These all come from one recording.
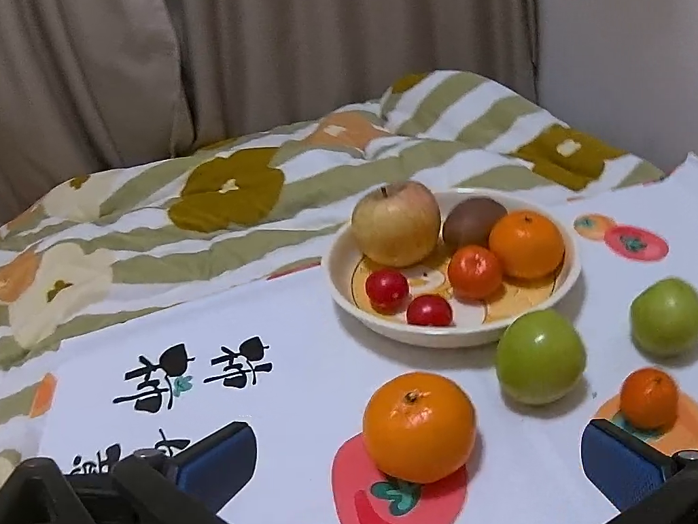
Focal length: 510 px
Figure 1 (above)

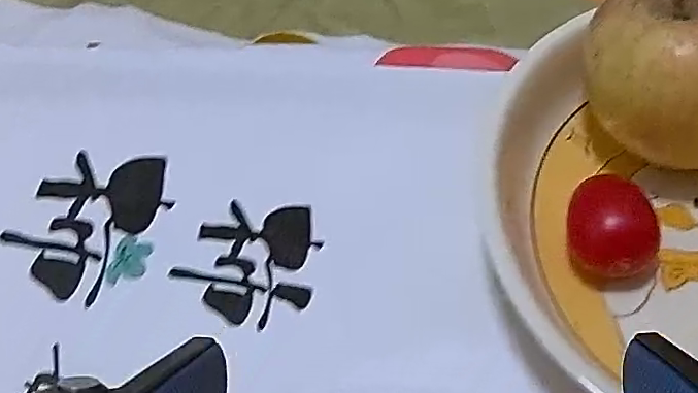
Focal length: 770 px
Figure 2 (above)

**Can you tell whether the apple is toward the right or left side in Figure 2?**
right

